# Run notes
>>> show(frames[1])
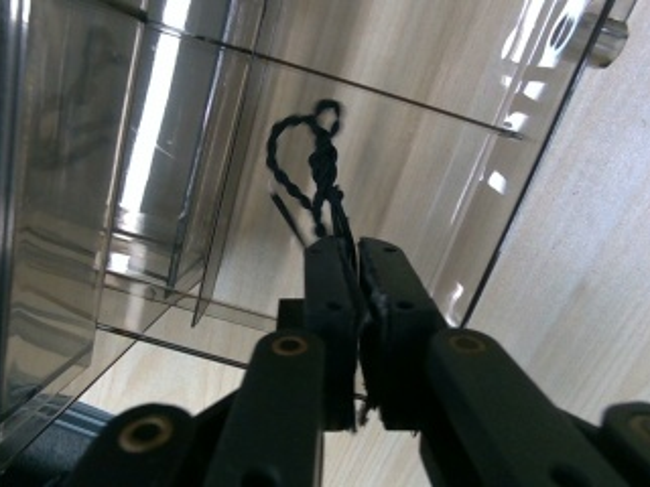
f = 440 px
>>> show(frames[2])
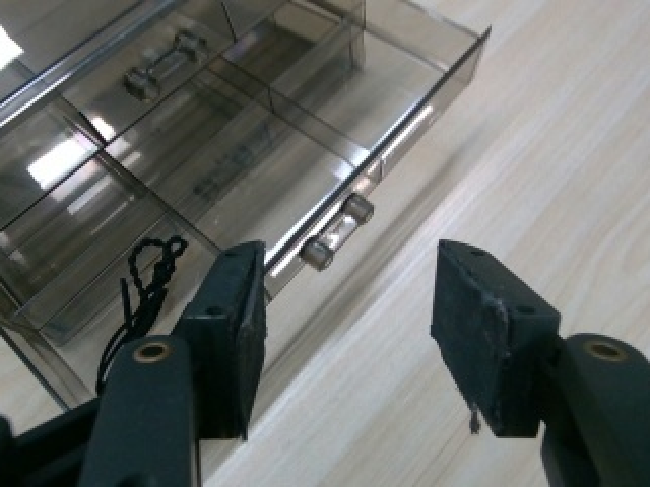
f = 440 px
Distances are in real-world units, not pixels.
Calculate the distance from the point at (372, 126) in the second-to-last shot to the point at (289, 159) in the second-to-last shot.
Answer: 0.031 meters
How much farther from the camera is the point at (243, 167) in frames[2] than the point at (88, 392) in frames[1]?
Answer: 0.046 meters
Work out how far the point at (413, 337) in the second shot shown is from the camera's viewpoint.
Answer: 0.195 meters
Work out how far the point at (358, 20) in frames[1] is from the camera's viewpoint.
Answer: 0.141 meters
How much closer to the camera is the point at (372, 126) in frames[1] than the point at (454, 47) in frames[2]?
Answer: 0.045 meters
